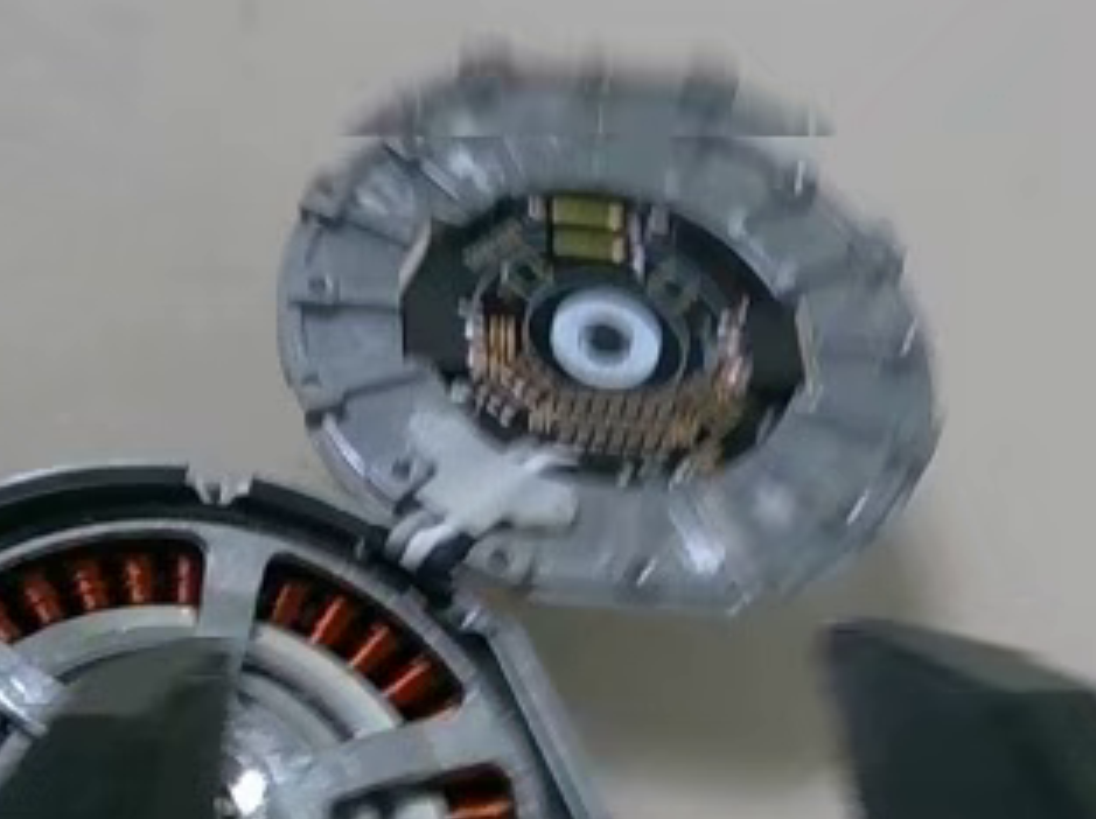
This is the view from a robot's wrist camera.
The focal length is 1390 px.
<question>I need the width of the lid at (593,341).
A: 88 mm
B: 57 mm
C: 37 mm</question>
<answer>A: 88 mm</answer>
